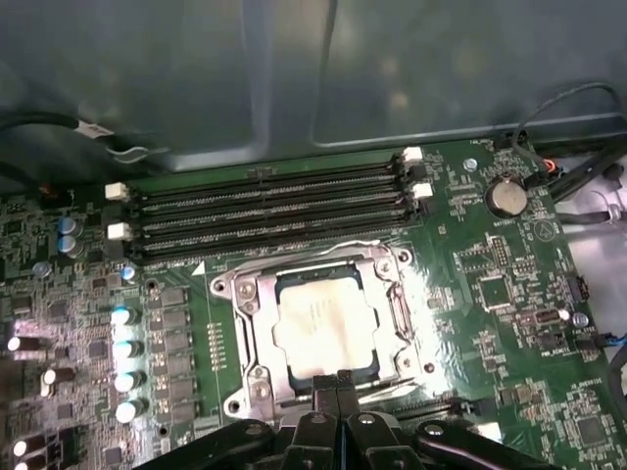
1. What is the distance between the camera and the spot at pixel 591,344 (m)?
0.195 m
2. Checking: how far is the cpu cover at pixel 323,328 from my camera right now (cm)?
18.2 cm
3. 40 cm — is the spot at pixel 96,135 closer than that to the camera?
yes
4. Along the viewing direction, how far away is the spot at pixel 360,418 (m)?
0.114 m
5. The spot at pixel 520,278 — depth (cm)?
20.7 cm
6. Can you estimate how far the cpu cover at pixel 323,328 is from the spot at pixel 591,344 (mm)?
137 mm
